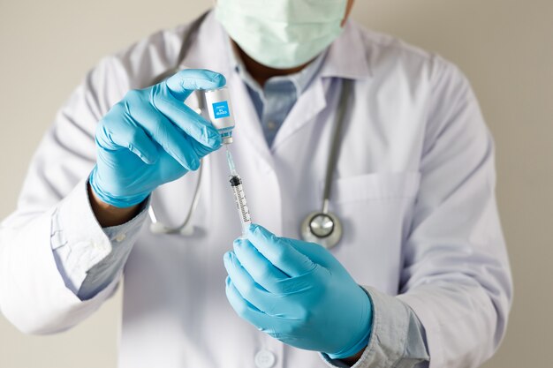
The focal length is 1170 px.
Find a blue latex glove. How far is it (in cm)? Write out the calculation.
Pixel: (297, 294)
Edge pixels: (230, 251), (367, 340)
Span in pixels = √((367 − 230)² + (340 − 251)²) = 163 px
Actual span ≈ 14.7 cm
Depth = focal length × actual span ÷ span in pixels = 1170 × 14.7 ÷ 163 = 105.5 cm
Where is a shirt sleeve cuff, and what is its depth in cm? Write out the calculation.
Pixel: (85, 236)
Edge pixels: (63, 278), (87, 180)
Span in pixels = √((87 − 63)² + (278 − 180)²) = 101 px
Actual span ≈ 9.8 cm
Depth = focal length × actual span ÷ span in pixels = 1170 × 9.8 ÷ 101 = 113.5 cm
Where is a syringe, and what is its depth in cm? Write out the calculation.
Pixel: (238, 195)
Edge pixels: (227, 146), (246, 236)
Span in pixels = √((246 − 227)² + (236 − 146)²) = 92 px
Actual span ≈ 8.6 cm
Depth = focal length × actual span ÷ span in pixels = 1170 × 8.6 ÷ 92 = 109.4 cm
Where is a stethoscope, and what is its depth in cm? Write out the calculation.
Pixel: (314, 221)
Edge pixels: (152, 79), (343, 229)
Span in pixels = √((343 − 152)² + (229 − 79)²) = 243 px
Actual span ≈ 25.4 cm
Depth = focal length × actual span ÷ span in pixels = 1170 × 25.4 ÷ 243 = 122.3 cm
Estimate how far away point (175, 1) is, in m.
1.486
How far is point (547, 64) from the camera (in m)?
1.425
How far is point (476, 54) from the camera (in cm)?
144.6
